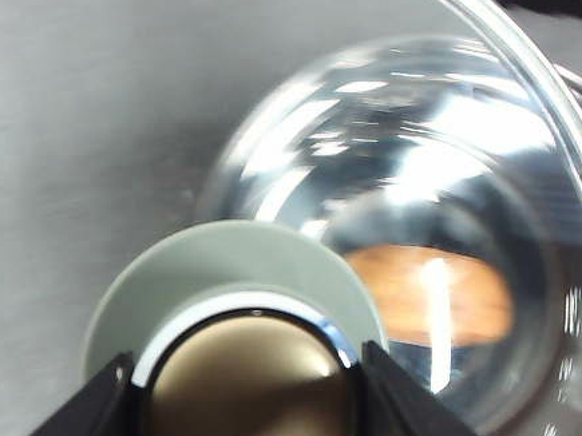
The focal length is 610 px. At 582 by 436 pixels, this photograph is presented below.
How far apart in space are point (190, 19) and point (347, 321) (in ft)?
1.220

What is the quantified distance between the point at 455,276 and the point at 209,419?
0.918ft

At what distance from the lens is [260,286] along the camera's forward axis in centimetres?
11.9

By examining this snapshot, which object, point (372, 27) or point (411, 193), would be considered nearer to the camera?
point (411, 193)

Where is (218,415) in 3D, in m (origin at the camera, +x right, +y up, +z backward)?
(-0.013, -0.036, -0.109)

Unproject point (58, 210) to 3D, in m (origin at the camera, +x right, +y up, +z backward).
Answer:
(-0.166, 0.005, -0.425)

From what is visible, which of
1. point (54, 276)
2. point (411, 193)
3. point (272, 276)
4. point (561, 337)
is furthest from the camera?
point (54, 276)

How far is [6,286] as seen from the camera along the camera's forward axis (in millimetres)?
413

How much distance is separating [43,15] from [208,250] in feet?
1.302

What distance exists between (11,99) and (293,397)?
15.90 inches

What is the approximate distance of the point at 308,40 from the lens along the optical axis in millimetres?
461

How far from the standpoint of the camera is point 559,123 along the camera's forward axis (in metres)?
0.189

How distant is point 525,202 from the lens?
36.7cm

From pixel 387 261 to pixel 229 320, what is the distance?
0.853ft

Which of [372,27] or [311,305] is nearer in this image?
[311,305]

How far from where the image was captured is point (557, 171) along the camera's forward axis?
0.194m

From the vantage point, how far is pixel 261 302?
0.115 m

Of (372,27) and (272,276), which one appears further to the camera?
(372,27)

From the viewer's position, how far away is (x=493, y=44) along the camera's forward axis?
0.187m

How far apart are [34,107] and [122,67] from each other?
0.232 feet

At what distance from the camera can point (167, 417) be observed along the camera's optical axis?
108 millimetres

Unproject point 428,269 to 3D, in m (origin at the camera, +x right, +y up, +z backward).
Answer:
(0.081, -0.030, -0.364)

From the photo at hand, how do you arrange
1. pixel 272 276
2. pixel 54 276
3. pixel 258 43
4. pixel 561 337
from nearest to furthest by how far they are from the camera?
pixel 272 276
pixel 561 337
pixel 54 276
pixel 258 43
